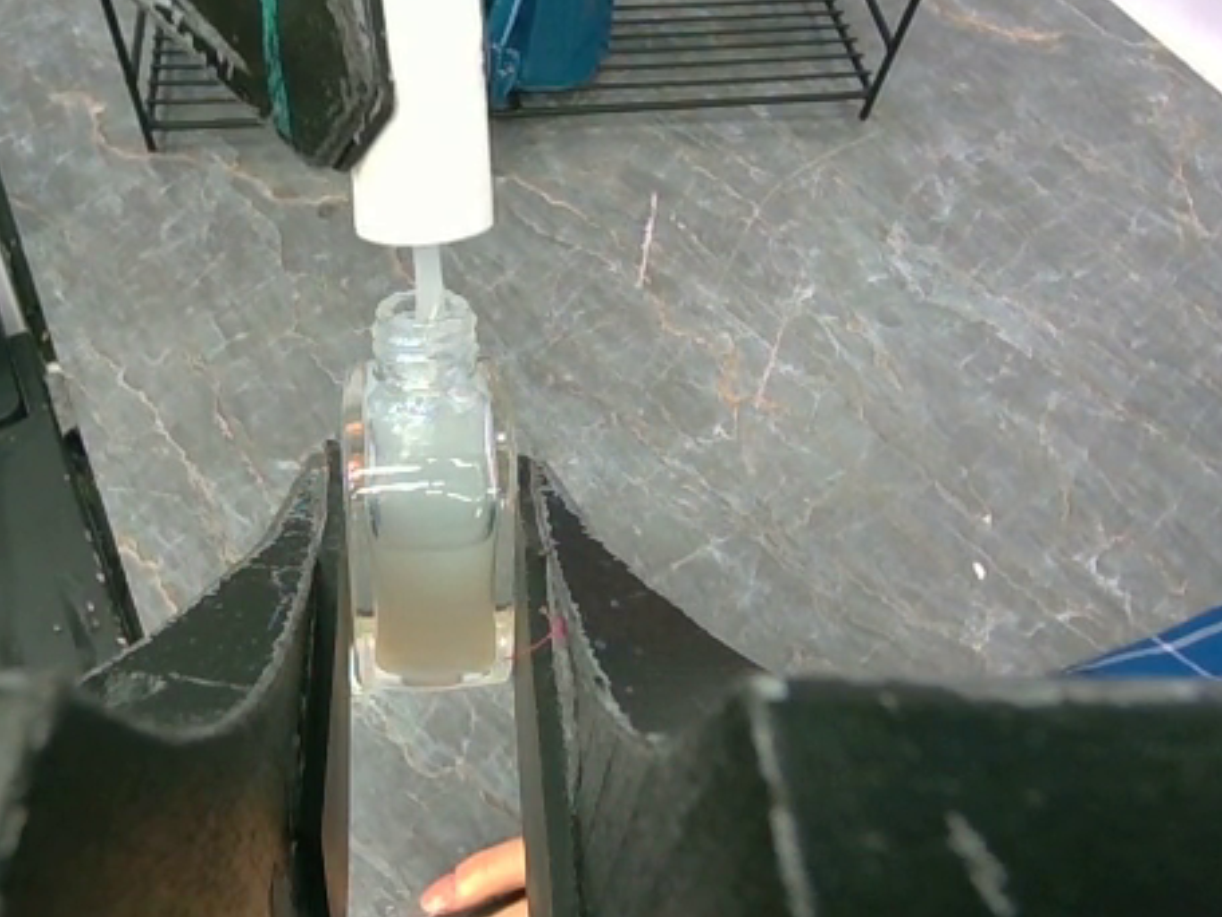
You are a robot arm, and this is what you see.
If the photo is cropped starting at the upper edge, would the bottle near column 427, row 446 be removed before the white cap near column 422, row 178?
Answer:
no
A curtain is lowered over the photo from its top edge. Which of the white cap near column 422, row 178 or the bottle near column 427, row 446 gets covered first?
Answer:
the white cap
